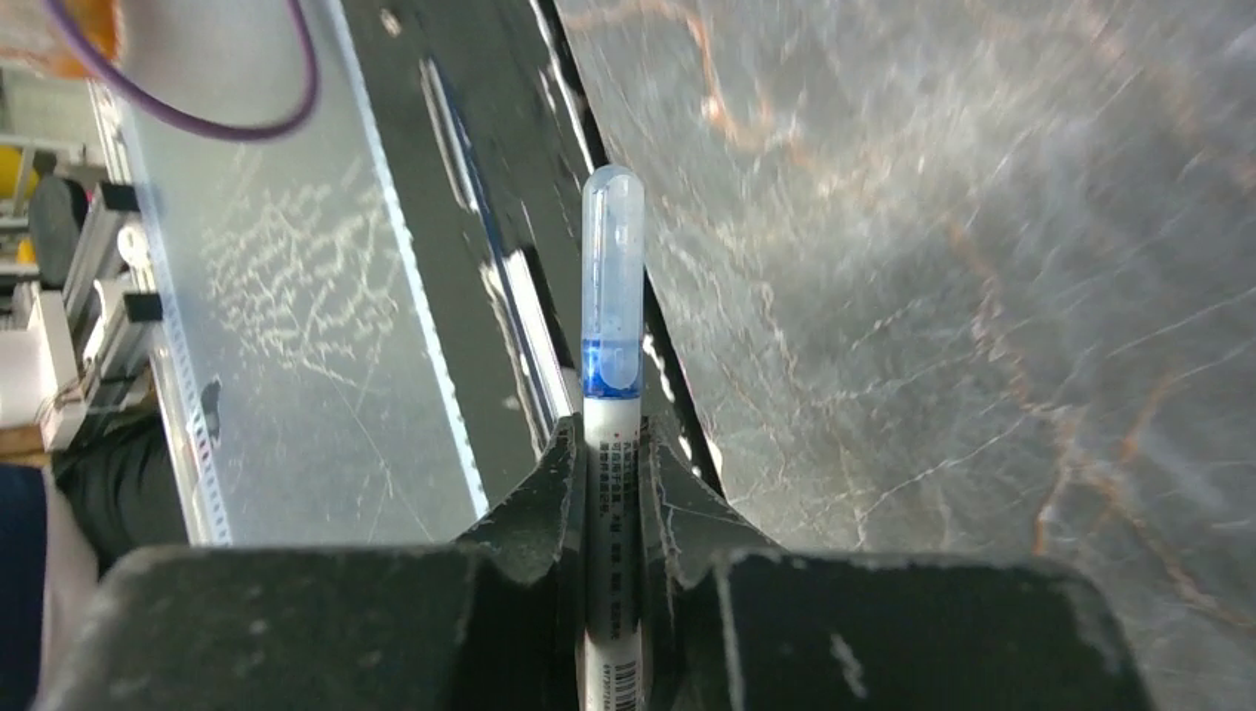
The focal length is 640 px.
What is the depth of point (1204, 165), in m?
0.127
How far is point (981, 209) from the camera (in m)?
0.152
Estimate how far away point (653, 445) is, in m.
0.120
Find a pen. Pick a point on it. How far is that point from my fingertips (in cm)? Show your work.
Where the fingertips would meet: pixel (617, 430), depth ≈ 15.0 cm
Pen: pixel (612, 243), depth ≈ 11.7 cm
Ahead = object depth - fingertip depth = 11.7 - 15.0 = -3.3 cm
Right of the fingertips ≈ -0.1 cm
Down from the fingertips ≈ -3.8 cm
Straight-line distance = √(ahead² + right² + down²) = √((-3.3)² + (-0.1)² + (-3.8)²) = 5.0 cm
